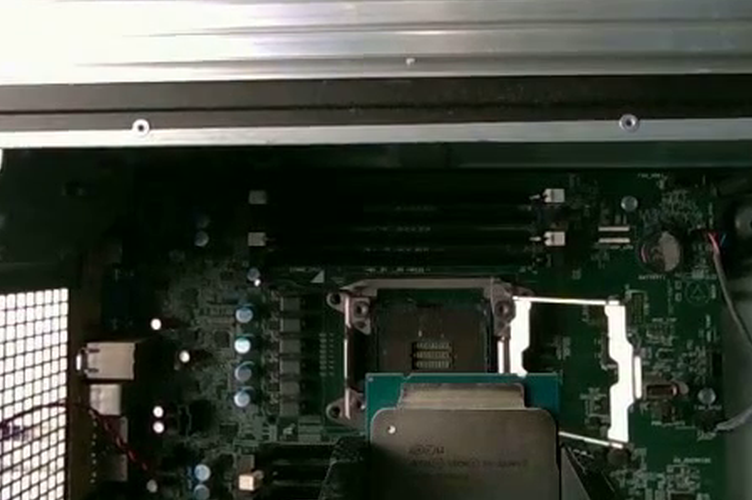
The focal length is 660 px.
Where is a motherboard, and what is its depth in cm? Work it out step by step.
Pixel: (285, 288)
Edge pixels: (159, 354), (721, 354)
Apparent size = 721 − 159 = 562 px
True size ≈ 27.8 cm
Depth = focal length × true size ÷ apparent size = 660 × 27.8 ÷ 562 = 32.6 cm
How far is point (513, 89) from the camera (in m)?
0.18
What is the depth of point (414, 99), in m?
0.19
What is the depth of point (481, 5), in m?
0.36
